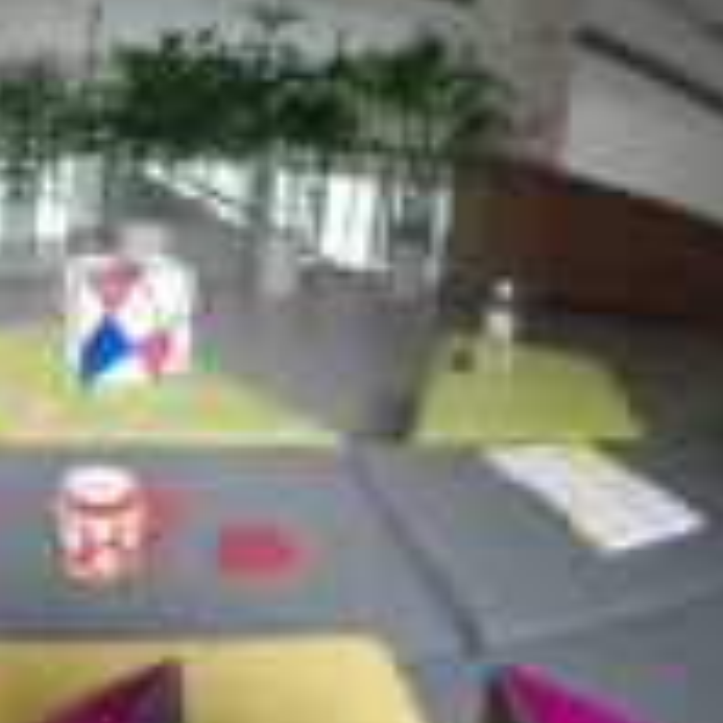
1. Find out if the patterned box at column 135, row 317 is farther than 40 centimeters from the camera
yes
2. Which one's further back, the spot at column 617, row 40 or the spot at column 412, row 135?
The spot at column 617, row 40 sits farther back.
3. How much farther off is the printed sheet at column 595, row 492 than the red disc at column 251, row 551? In cm, please. Round it.
The printed sheet at column 595, row 492 sits 24 centimeters further back.
4. Checking: how far is the spot at column 266, row 281 from my camera right now? In cm, please. Round it.
Its depth is about 424 centimeters.
5. Which is nearer to the camera, would you say: the grey table at column 324, row 551 or the spot at column 354, row 76?
I'd say the grey table at column 324, row 551.
6. Pick the farther one: the spot at column 332, row 690 or the spot at column 113, row 310.
The spot at column 113, row 310, it's more distant.
7. what depth is the spot at column 178, row 120 at
In cm, please. Round it.
I'd say 348 centimeters.
8. Estimate the real-world distance between the patterned box at column 135, row 317 and the red disc at column 251, row 551. In cm, please. Round it.
About 57 centimeters apart.
